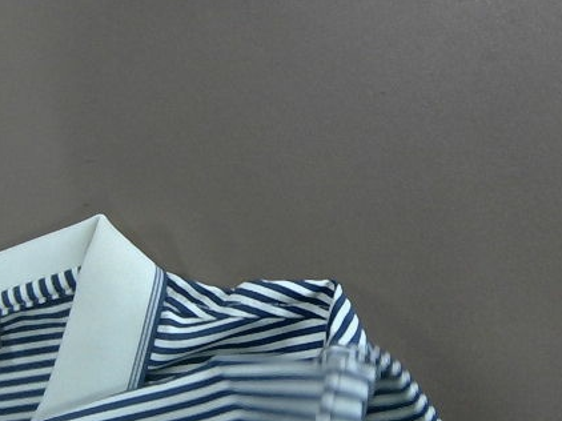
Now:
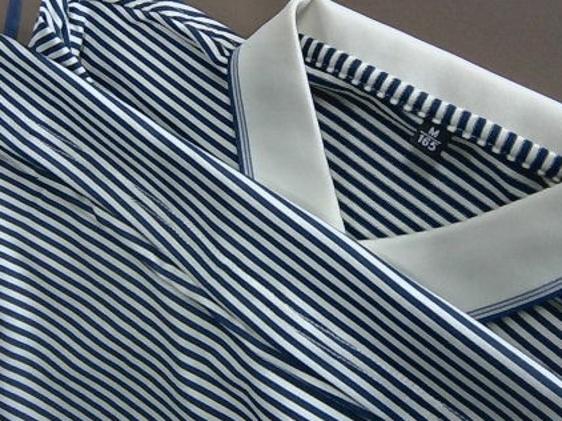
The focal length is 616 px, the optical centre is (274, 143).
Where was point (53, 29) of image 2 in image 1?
out of view
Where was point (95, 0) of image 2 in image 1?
out of view
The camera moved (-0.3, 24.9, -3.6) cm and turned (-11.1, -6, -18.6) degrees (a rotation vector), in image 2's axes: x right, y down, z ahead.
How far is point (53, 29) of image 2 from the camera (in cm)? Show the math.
Same point in image 1: out of view, so can't triangulate
Estimated depth ≈ 31.4 cm
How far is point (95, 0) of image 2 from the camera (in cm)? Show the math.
Same point in image 1: out of view, so can't triangulate
Estimated depth ≈ 32.2 cm
